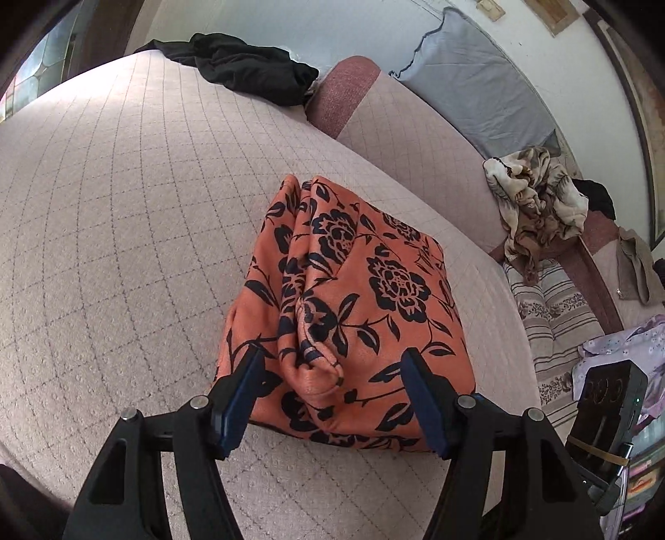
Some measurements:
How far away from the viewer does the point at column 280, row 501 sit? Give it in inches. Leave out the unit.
4.9
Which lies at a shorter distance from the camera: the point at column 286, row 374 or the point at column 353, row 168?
point at column 286, row 374
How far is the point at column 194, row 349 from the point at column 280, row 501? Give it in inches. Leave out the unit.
4.8
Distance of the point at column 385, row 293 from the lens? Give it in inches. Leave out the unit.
8.0
